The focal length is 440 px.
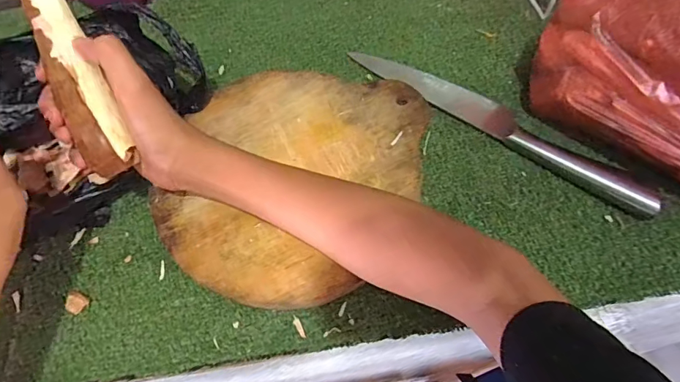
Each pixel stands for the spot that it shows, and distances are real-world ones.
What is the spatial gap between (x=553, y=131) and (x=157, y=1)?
19.50 inches

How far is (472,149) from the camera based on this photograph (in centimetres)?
42.9

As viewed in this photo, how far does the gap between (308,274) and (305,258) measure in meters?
0.013

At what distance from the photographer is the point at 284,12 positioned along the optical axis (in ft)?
1.758

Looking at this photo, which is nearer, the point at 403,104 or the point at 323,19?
the point at 403,104

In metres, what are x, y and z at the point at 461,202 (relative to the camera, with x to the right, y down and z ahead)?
(0.107, 0.010, 0.401)

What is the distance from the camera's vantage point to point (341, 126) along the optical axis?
42.5 cm

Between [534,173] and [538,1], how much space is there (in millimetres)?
260

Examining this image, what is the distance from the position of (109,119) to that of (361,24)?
31.6cm

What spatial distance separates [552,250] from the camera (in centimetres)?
37.9

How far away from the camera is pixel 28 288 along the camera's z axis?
37.0cm

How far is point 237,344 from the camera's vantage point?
0.344 metres

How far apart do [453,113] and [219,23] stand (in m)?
0.302

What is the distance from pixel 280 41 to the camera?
50.9 cm

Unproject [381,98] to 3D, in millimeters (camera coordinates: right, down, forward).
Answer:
(41, -92, 443)

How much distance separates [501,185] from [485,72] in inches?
5.60

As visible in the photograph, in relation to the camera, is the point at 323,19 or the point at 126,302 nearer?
the point at 126,302

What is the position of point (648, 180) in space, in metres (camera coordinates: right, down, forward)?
(0.280, -0.010, 0.416)

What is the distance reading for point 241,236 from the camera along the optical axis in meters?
0.369

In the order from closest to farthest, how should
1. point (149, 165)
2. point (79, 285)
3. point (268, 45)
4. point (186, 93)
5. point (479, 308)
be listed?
point (479, 308), point (149, 165), point (79, 285), point (186, 93), point (268, 45)

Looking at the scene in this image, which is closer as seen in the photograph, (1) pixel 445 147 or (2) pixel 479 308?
(2) pixel 479 308

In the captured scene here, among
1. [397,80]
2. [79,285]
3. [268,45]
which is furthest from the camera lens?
[268,45]

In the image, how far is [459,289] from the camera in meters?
0.300
